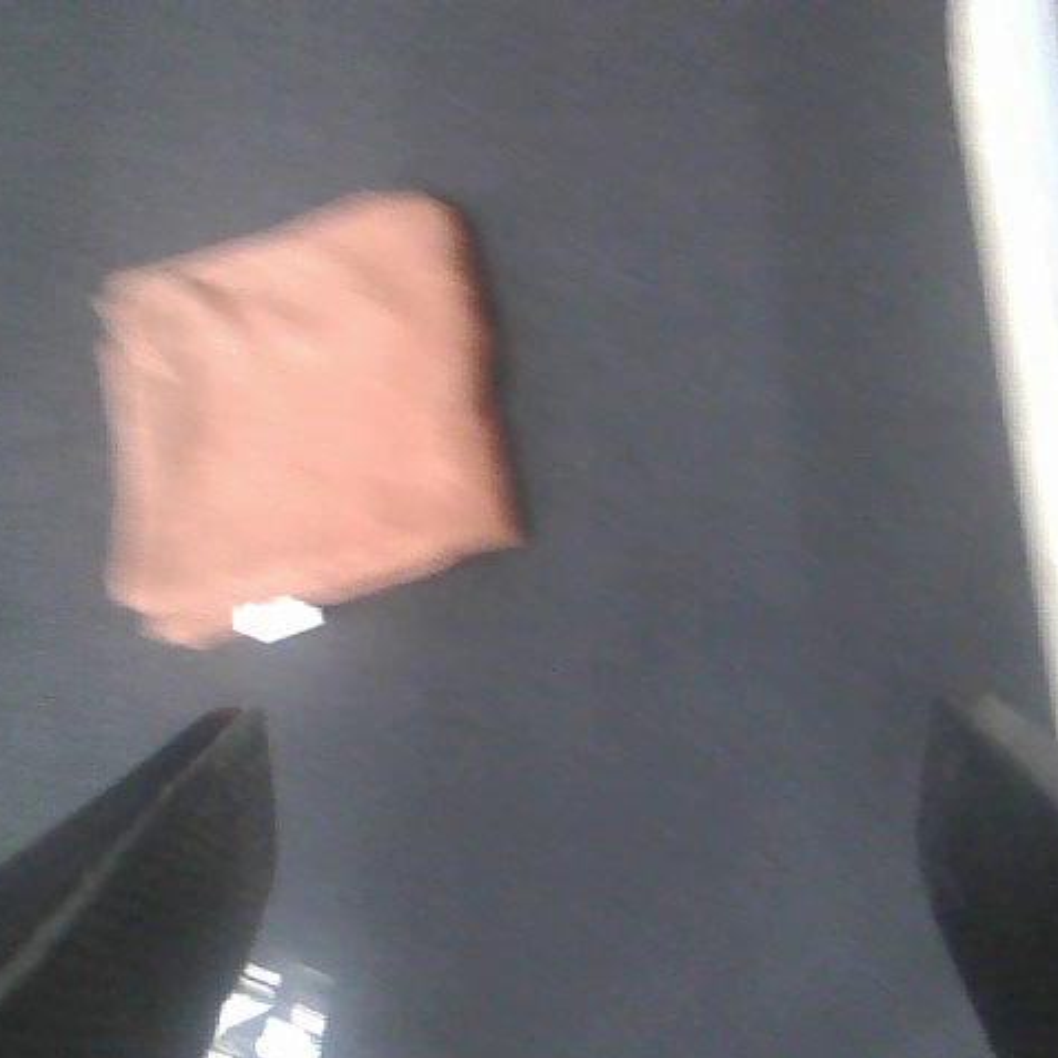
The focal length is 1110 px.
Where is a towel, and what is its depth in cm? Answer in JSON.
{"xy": [302, 409], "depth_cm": 46.7}
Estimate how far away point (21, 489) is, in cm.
51.6
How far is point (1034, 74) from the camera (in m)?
0.428
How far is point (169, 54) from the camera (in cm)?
53.0
